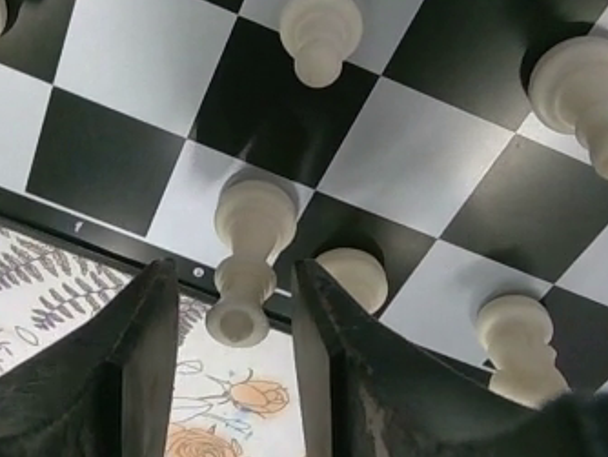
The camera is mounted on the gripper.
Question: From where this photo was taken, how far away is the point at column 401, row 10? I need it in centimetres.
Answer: 13.8 centimetres

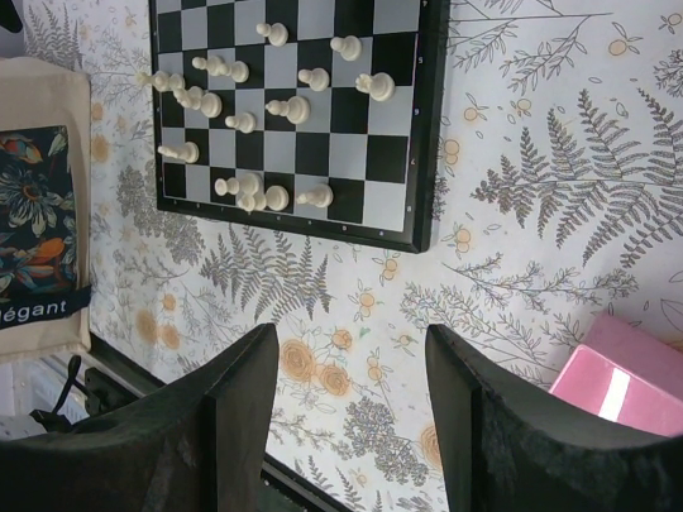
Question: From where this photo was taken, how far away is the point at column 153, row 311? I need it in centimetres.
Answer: 54.9 centimetres

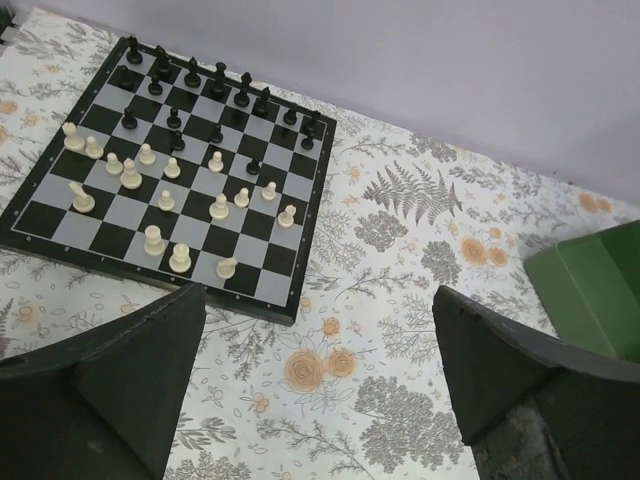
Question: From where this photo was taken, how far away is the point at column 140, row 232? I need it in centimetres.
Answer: 37.6 centimetres

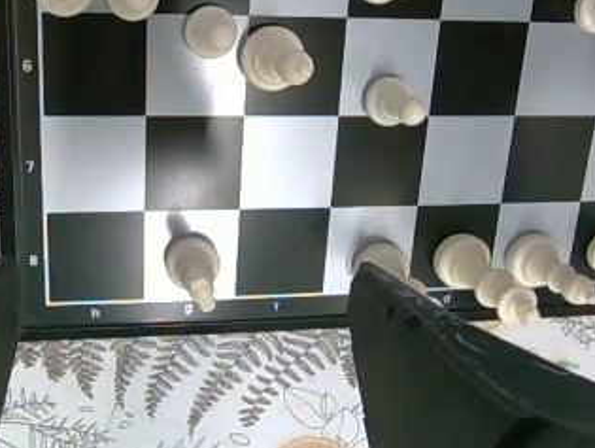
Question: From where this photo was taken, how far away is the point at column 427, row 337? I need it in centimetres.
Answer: 10.6 centimetres

